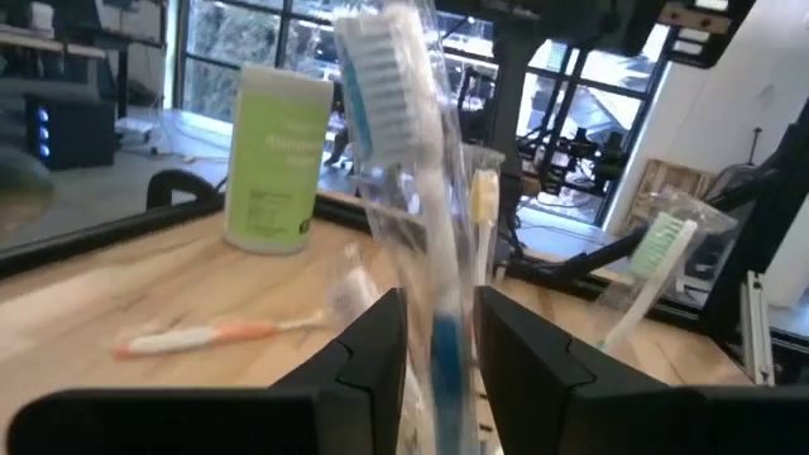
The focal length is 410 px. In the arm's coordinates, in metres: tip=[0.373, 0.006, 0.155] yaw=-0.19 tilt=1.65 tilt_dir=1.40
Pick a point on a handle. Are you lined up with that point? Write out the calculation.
Handle: at (440, 303)
Where the gripper would land if lowered vertically: below the image
Gap right in the image ≈ -0.002 m
Gap up in the image ≈ -0.009 m (measured parallel to the ground, though from here the point appears above the landing spot)
Image right, in the arm's axes = (cos(yaw), sin(yaw)) = (cos(-0.19), sin(-0.19)) = (0.982, -0.189)
Image up, in the arm's axes = (-sin(yaw), cos(yaw)) = (0.189, 0.982)
Move = gap right × image right + gap up × image up = -0.002 × (0.982, -0.189) + (-0.009) × (0.189, 0.982) = (-0.004, -0.008) m
New position = tip + move = (0.373, 0.006) + (-0.004, -0.008) = (0.369, -0.002) m
Distance to move = √((-0.004)² + (-0.008)²) = 0.009 m
Lined up (within 0.02 m)? 0.009 < 0.02, so yes
